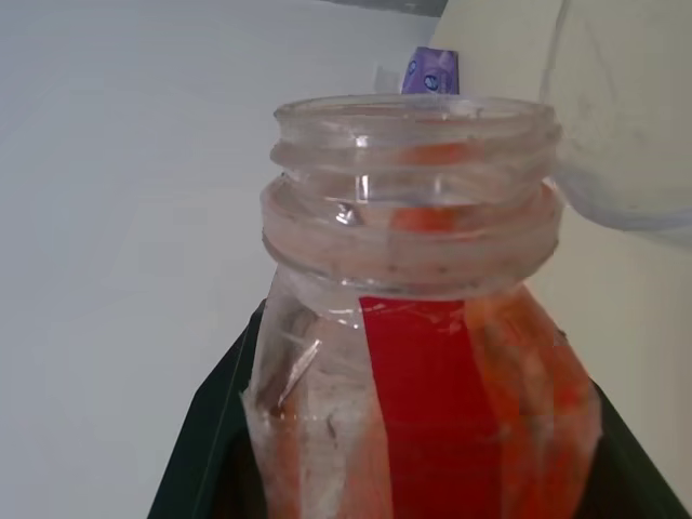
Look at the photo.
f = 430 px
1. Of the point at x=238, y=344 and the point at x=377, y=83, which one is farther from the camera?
point at x=377, y=83
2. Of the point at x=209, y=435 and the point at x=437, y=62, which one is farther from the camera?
point at x=437, y=62
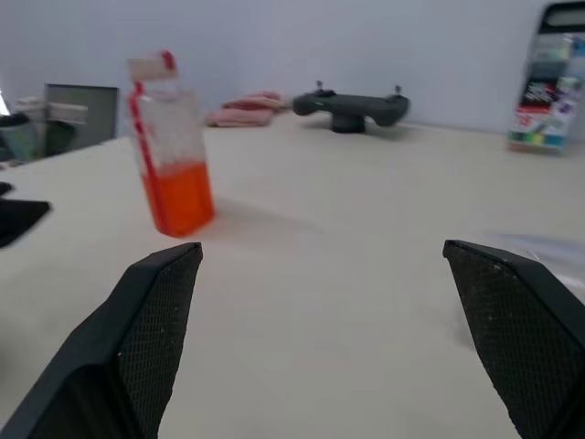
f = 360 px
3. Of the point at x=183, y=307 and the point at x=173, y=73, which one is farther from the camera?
point at x=173, y=73
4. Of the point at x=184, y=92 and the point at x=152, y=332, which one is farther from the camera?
point at x=184, y=92
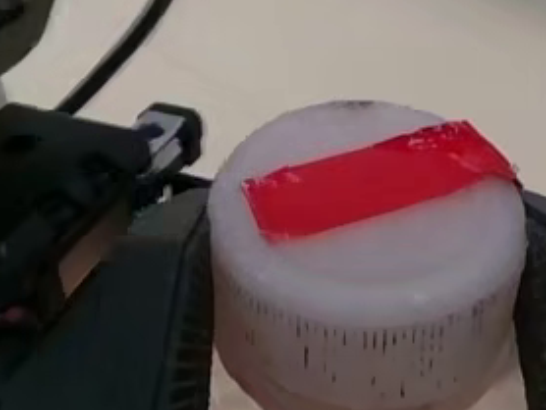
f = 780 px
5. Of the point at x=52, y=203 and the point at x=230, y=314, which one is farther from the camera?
point at x=52, y=203
